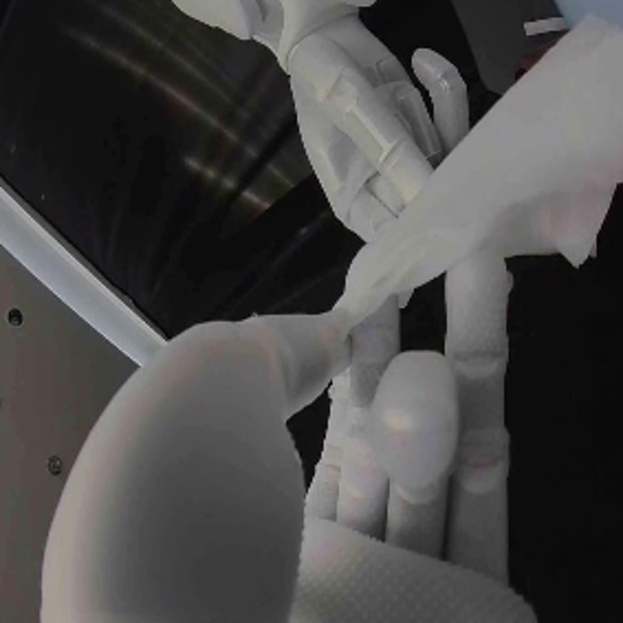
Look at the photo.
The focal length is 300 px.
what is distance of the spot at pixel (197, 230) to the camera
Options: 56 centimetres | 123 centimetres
123 centimetres

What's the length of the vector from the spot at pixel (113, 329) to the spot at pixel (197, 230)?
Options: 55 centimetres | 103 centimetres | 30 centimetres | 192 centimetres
55 centimetres

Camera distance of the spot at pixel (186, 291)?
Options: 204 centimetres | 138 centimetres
138 centimetres

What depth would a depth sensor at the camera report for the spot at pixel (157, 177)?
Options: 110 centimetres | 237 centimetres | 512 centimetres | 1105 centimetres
110 centimetres

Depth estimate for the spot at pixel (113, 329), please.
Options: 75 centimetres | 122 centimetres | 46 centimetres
122 centimetres

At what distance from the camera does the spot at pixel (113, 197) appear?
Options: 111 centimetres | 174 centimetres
111 centimetres

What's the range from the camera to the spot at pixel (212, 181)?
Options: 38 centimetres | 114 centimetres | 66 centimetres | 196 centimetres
114 centimetres

